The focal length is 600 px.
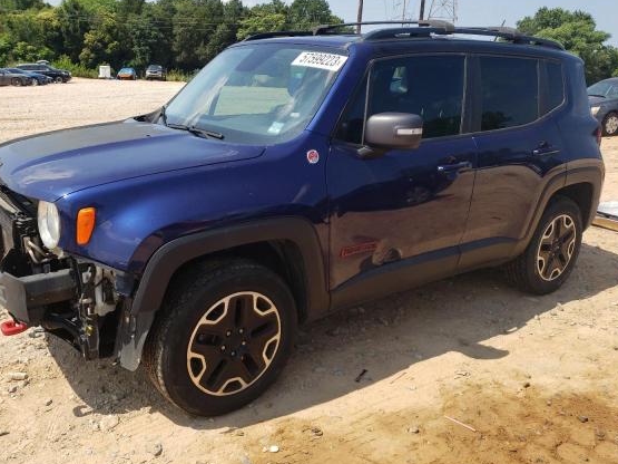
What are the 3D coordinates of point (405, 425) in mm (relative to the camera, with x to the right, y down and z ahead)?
(519, 1035, 3245)

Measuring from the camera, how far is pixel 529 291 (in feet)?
16.4

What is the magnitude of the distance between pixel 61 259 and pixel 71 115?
1749cm

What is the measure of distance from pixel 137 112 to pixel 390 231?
719 inches

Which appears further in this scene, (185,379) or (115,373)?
(115,373)

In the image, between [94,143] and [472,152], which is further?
[472,152]

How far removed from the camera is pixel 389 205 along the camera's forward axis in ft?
11.6

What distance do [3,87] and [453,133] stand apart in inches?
1578

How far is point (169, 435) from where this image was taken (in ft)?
10.1

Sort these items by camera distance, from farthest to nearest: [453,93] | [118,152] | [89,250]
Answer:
[453,93] > [118,152] > [89,250]

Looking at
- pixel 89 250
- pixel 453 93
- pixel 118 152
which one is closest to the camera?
pixel 89 250

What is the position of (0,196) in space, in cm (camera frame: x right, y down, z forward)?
(-171, -19, 331)

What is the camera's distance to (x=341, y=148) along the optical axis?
10.9 feet

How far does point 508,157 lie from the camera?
422 centimetres

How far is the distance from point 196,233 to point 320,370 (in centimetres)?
141

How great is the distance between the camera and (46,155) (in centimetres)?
319

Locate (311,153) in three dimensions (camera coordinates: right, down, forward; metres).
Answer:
(0.01, -0.42, 3.22)

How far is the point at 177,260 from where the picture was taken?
2.73m

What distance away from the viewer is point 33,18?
73923mm

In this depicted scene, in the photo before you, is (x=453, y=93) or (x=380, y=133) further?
(x=453, y=93)

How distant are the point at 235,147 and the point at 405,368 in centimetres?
177

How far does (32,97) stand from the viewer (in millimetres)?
27748

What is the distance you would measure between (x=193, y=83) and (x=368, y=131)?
166cm
